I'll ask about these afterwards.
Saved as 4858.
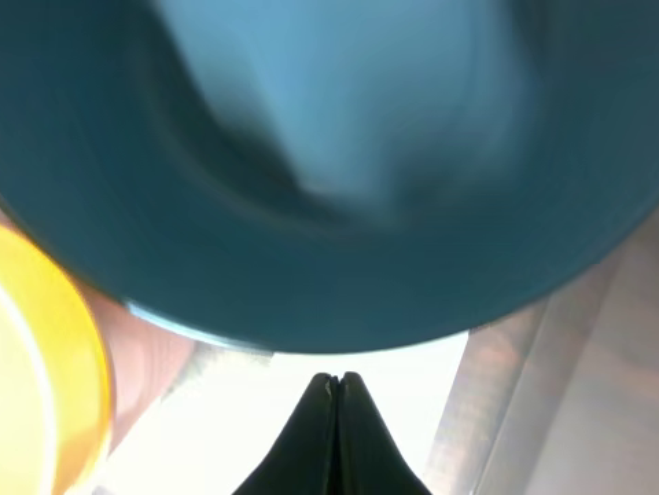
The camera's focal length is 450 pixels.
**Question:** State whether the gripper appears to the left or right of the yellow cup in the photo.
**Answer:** right

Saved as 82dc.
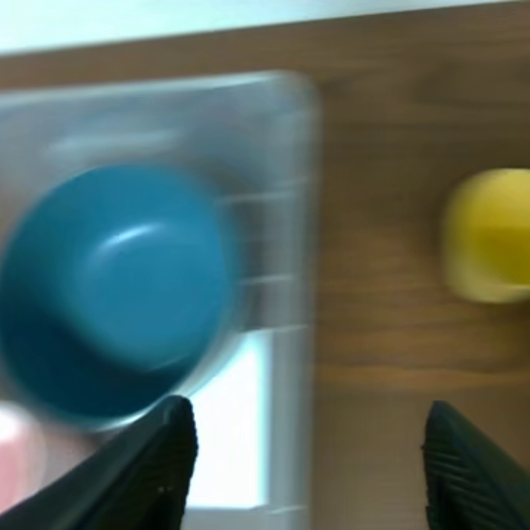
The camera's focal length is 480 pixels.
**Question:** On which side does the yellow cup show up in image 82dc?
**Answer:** right

